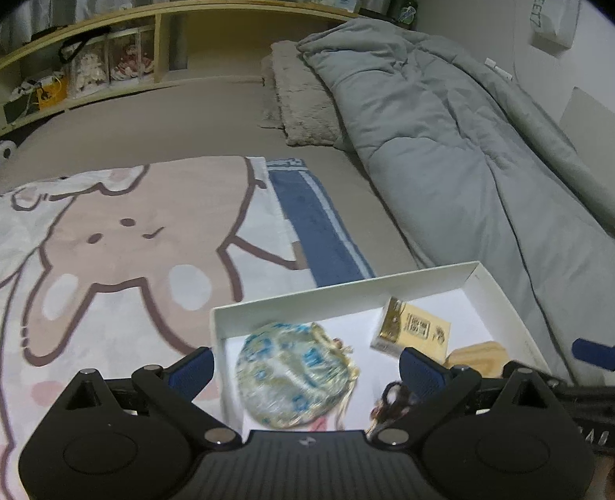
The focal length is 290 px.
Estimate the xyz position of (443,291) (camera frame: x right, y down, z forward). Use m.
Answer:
(0.169, 0.048, 0.333)

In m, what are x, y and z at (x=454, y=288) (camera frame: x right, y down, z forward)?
(0.187, 0.045, 0.339)

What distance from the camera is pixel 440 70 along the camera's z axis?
0.541 m

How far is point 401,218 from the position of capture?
42.8cm

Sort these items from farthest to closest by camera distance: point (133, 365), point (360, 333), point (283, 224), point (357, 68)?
point (357, 68) → point (283, 224) → point (360, 333) → point (133, 365)

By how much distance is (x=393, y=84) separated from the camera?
504 millimetres

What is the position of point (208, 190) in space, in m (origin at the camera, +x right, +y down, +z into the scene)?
(-0.140, -0.087, 0.395)

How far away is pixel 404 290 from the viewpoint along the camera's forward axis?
301 mm

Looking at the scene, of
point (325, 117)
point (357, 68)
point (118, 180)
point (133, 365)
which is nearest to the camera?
point (133, 365)

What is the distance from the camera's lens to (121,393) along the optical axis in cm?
7.4

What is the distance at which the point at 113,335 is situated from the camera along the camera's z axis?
233 mm

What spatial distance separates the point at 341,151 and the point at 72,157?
0.599 metres

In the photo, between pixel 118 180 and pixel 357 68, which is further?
pixel 357 68

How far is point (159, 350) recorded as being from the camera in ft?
0.772

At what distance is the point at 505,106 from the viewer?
0.485 m

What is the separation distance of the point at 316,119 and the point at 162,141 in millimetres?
330

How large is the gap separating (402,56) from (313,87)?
22.9 cm

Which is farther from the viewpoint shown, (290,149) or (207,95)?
(207,95)

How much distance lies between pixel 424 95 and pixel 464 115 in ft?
0.308

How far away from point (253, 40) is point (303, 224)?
0.989 metres

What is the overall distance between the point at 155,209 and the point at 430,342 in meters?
0.374

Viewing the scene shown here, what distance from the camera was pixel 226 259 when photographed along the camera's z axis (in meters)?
0.322

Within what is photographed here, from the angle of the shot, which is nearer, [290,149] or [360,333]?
[360,333]
